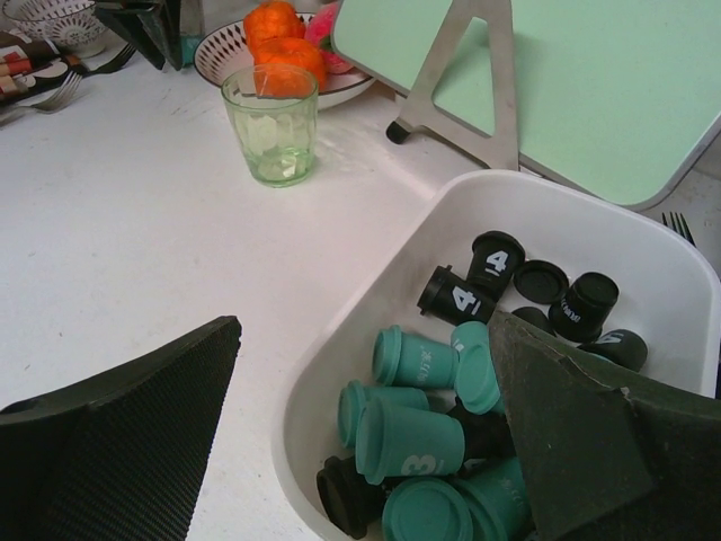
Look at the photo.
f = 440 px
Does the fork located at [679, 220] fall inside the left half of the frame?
no

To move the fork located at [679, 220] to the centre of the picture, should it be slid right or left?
left

